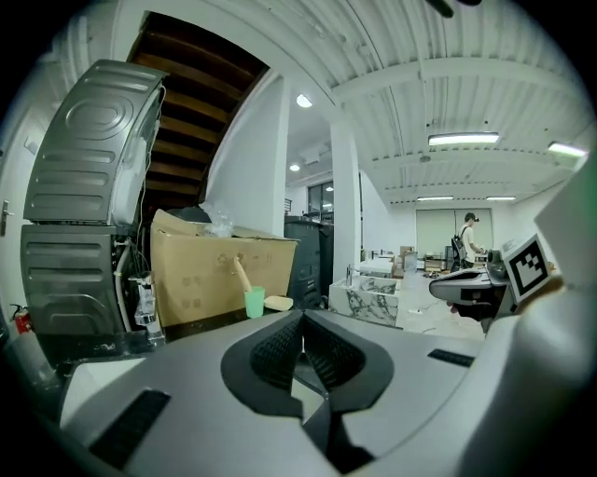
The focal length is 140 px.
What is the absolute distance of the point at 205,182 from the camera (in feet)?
5.758

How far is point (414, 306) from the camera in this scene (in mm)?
1928

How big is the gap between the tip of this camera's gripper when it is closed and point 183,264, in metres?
0.395

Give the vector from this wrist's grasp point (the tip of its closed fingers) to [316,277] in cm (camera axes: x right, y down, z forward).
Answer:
(15.4, 32.7, 126.7)

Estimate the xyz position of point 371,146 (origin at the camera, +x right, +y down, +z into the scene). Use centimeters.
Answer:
(132.8, -173.4, 219.5)

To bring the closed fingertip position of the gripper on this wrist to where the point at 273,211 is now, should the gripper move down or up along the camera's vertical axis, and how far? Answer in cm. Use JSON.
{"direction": "up", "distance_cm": 22.4}

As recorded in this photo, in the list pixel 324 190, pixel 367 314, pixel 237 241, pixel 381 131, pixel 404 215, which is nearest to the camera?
pixel 237 241

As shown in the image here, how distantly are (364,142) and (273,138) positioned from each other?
2017 mm

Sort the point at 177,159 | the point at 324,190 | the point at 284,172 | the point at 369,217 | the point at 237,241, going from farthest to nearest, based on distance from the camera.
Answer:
the point at 324,190 > the point at 369,217 > the point at 177,159 > the point at 284,172 > the point at 237,241

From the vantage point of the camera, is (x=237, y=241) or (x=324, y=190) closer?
(x=237, y=241)

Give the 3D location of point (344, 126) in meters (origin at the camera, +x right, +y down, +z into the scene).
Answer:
(0.548, -1.408, 1.435)

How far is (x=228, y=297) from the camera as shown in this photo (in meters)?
0.432

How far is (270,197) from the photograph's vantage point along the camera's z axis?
881 mm

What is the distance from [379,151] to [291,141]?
116.47 inches

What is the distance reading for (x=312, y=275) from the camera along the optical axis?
130.8cm

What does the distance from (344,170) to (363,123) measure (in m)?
1.108

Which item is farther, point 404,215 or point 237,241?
point 404,215

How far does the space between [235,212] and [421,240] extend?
6.191 m

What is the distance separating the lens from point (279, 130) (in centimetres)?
88.1

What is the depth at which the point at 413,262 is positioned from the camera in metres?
4.312

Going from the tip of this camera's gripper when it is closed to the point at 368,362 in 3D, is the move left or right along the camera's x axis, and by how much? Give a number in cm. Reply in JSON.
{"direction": "right", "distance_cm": 2.0}

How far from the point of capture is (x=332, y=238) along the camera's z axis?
1.696m

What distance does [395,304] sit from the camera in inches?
26.55

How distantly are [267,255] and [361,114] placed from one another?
228.7 centimetres

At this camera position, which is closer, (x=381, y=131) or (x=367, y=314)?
(x=367, y=314)

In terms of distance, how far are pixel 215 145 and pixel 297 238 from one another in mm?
1489

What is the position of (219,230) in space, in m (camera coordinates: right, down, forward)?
(-0.303, -0.033, 0.486)
